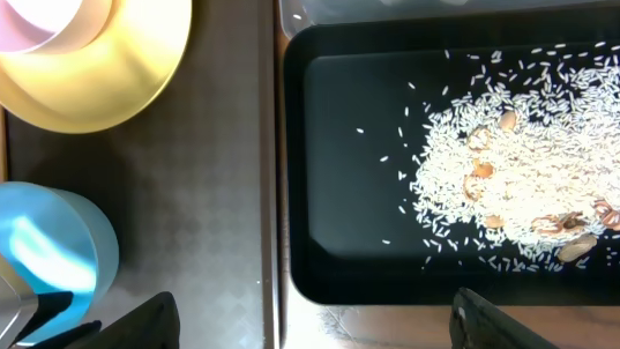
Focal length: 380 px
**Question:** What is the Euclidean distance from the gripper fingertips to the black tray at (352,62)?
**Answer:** The distance separating the black tray at (352,62) from the fingertips is 227 millimeters.

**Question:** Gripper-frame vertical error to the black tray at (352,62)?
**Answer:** For the arm to point straight at the black tray at (352,62), its up/down shift in gripper coordinates is 39 millimeters up.

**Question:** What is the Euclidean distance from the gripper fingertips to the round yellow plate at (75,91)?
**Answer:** The distance separating the round yellow plate at (75,91) from the fingertips is 296 millimeters.

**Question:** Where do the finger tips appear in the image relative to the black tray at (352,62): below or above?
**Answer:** The finger tips appear below the black tray at (352,62) in the image.

